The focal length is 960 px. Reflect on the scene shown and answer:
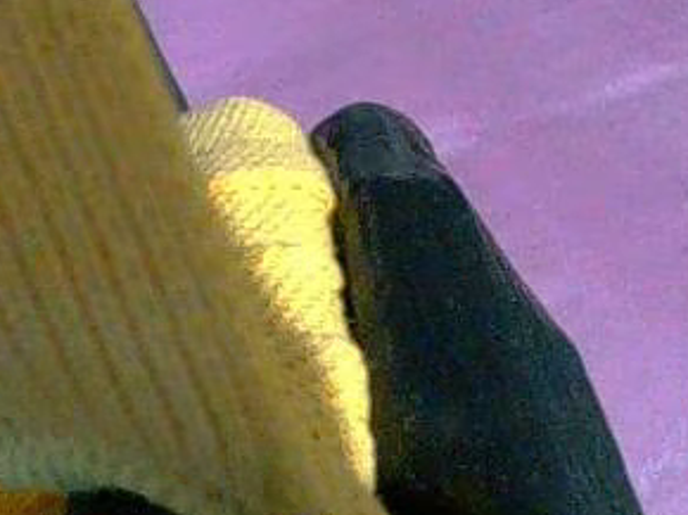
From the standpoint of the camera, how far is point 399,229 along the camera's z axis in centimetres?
7.1

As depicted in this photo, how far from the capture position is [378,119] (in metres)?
0.09

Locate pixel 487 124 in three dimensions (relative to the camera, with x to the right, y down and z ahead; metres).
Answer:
(0.077, -0.074, 0.533)

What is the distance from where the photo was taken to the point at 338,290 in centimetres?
7.0

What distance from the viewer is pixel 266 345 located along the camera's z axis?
59 mm

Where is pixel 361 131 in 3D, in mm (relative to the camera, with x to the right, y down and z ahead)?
(1, -11, 84)

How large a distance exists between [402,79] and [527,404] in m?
0.49

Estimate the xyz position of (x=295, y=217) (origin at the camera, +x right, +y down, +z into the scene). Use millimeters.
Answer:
(-4, -3, 73)

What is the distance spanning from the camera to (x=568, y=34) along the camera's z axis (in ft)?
1.96

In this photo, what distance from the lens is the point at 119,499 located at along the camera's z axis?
63 millimetres

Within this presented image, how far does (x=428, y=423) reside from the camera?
6.2 cm

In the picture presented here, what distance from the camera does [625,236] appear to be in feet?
1.68

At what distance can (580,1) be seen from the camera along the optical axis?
62.3 centimetres

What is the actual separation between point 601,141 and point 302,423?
0.52 meters
